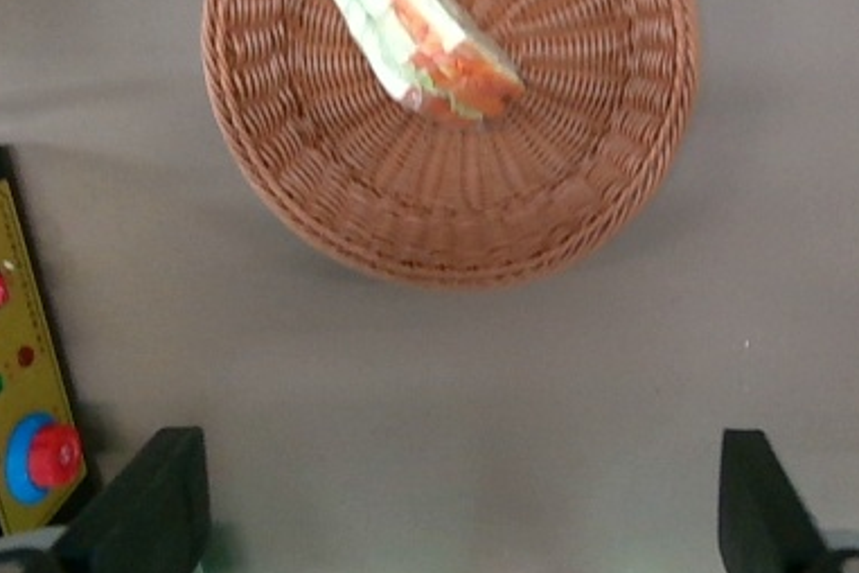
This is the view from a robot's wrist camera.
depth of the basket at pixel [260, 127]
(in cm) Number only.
54.4
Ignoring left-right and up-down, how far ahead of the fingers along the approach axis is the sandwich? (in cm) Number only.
30.5
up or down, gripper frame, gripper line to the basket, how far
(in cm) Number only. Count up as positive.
+1.0
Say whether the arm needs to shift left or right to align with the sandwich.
left
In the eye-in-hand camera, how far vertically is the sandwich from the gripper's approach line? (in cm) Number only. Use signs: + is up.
+7.1
